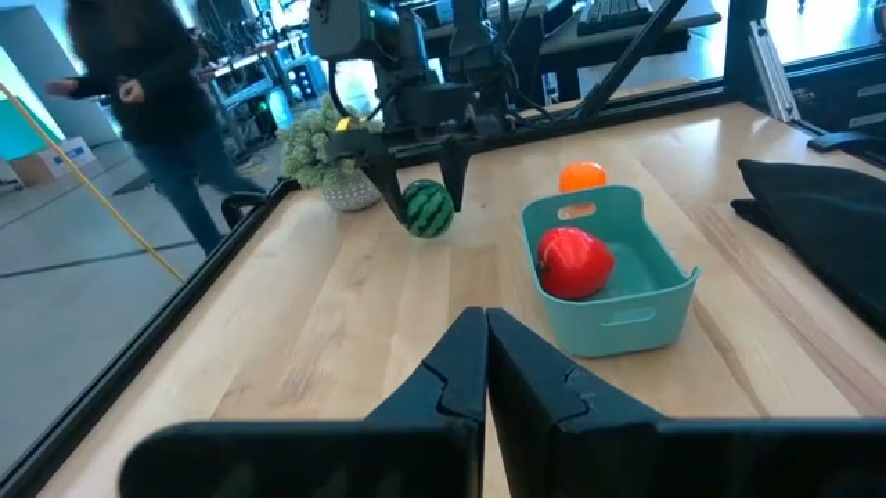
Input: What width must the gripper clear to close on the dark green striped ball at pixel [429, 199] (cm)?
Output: It's about 4.8 cm across.
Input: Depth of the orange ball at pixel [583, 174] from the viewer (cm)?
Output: About 48.4 cm.
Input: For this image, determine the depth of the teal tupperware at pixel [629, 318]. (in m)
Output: 0.284 m, roughly.
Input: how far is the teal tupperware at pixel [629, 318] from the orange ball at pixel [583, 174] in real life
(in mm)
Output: Somewhere around 238 mm.
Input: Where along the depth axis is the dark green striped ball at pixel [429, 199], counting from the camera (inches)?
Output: The dark green striped ball at pixel [429, 199] sits about 18.1 in away.
